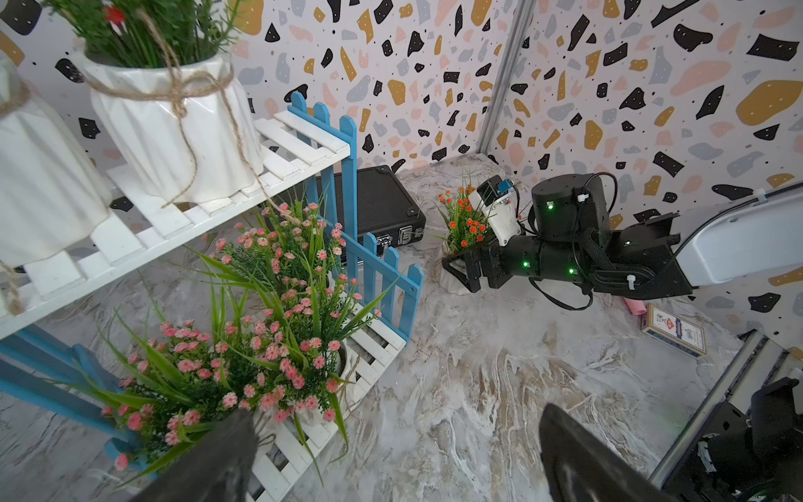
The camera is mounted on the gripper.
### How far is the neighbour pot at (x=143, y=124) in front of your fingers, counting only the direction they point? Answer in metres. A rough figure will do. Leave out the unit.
0.12

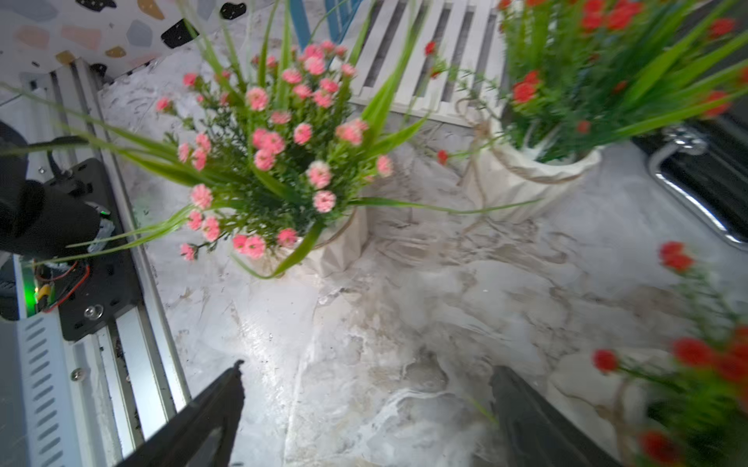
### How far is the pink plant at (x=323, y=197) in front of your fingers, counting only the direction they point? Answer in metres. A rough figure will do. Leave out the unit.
0.07

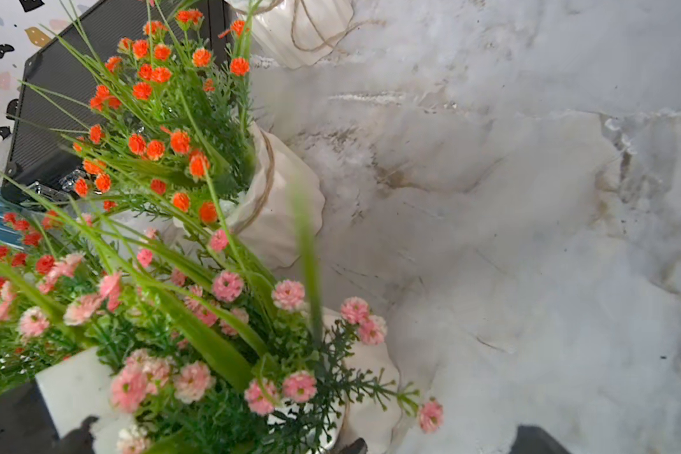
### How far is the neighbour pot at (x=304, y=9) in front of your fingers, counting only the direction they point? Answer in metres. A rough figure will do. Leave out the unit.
0.31

